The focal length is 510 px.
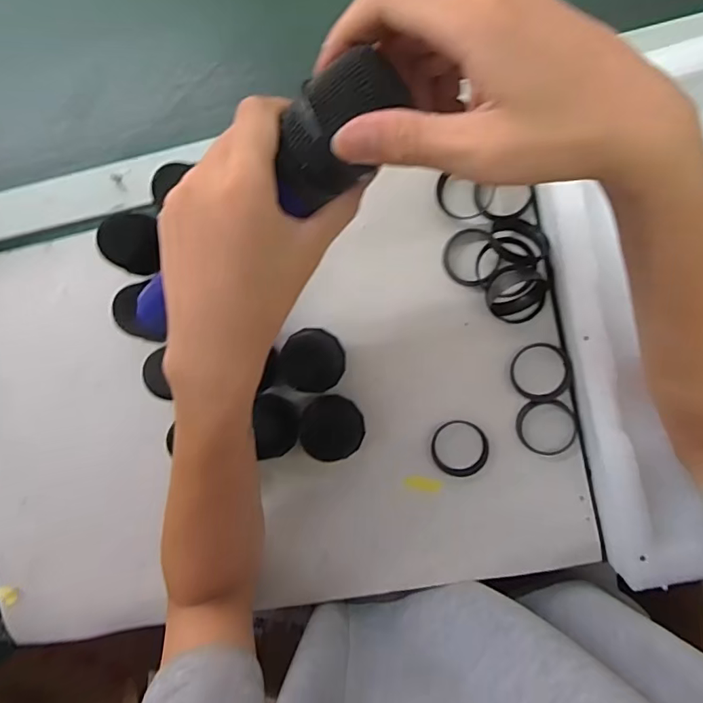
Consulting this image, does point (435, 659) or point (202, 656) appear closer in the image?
point (202, 656)

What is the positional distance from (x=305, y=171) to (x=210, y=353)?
0.095 m

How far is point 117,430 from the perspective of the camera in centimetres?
48.0

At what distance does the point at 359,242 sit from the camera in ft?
1.303

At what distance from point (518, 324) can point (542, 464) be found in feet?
0.365

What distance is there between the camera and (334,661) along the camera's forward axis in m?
0.373

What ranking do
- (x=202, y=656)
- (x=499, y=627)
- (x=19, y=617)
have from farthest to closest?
(x=19, y=617) > (x=499, y=627) > (x=202, y=656)

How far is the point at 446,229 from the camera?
38.9 cm

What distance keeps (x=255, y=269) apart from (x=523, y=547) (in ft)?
1.027

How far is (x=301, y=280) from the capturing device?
0.254 metres

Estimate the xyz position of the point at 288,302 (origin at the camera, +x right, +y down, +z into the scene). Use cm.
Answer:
(-3.1, -2.4, 25.0)

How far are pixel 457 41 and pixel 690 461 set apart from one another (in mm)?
313

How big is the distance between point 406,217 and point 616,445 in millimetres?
224

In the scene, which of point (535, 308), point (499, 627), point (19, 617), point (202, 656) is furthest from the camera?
point (19, 617)

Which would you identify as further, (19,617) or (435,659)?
(19,617)

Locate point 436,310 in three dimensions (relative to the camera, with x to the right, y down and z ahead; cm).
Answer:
(6.7, -3.2, 40.0)

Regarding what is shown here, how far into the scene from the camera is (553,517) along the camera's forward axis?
39.5 cm

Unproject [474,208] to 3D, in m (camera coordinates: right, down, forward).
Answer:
(0.095, -0.110, 0.388)

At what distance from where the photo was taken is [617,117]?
0.187m

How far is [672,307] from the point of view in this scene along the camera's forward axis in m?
0.249

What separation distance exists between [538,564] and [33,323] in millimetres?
470

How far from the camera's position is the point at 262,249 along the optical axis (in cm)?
22.8

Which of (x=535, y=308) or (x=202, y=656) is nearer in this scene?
(x=202, y=656)
